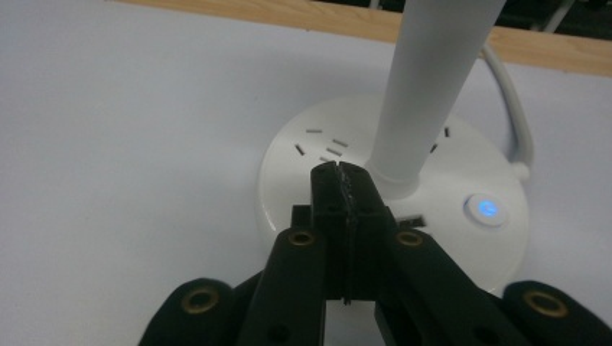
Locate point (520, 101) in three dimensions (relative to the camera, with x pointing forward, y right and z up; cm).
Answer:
(21.6, 14.9, 4.9)

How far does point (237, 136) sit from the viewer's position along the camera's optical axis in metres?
0.193

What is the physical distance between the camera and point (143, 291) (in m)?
0.136

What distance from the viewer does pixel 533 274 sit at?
142 mm

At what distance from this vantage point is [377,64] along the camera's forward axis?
0.241 m

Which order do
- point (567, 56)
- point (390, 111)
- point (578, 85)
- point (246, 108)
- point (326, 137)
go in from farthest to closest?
point (567, 56) > point (578, 85) > point (246, 108) > point (326, 137) > point (390, 111)

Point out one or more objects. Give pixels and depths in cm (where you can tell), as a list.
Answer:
- white cable (514,117)
- upright white stem (435,80): 8.8 cm
- small round button (485,209): 12.6 cm

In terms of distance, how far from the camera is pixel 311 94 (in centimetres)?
21.7

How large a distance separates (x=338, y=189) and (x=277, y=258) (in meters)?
0.031

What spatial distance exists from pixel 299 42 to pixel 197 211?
0.167 m

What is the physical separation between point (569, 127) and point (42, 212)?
1.022 ft

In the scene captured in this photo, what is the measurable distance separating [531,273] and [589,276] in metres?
0.026

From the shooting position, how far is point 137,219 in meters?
0.157

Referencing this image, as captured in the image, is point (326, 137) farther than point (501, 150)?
No

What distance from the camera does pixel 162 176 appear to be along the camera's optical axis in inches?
6.83

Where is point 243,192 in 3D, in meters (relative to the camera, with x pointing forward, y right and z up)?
(0.168, -0.033, -0.011)

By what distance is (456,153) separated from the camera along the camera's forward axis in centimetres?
14.5

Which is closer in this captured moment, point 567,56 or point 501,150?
point 501,150
